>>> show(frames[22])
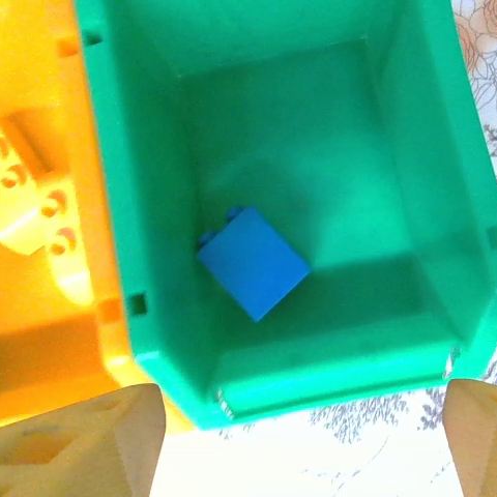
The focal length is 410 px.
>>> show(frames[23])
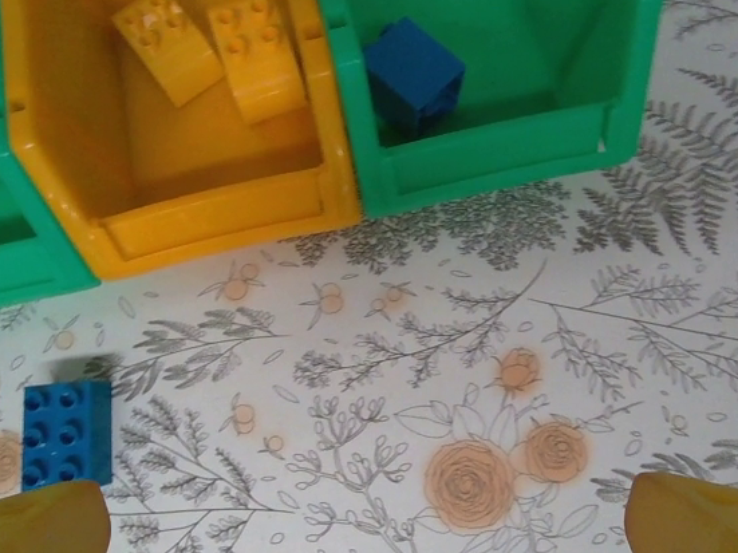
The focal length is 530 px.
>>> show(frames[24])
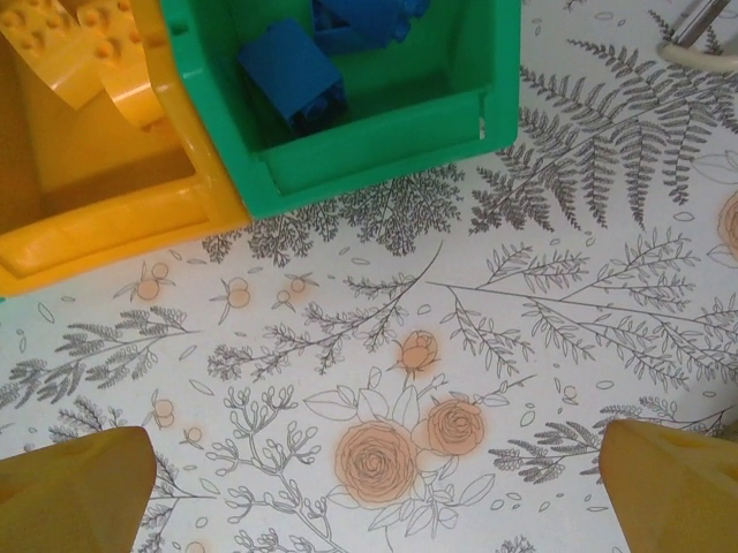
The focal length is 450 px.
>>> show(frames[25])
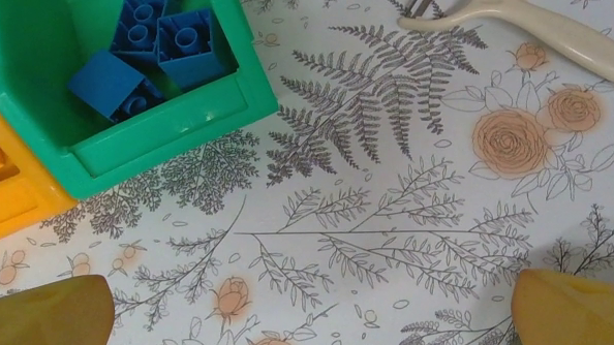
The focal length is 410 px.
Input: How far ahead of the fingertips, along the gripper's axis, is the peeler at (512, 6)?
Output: About 0.170 m
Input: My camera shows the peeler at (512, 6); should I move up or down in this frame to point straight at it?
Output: Up
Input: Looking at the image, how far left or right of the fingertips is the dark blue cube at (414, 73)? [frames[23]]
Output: Right: 0.024 m
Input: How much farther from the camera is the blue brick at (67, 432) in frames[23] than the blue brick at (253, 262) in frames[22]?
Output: 0.060 m
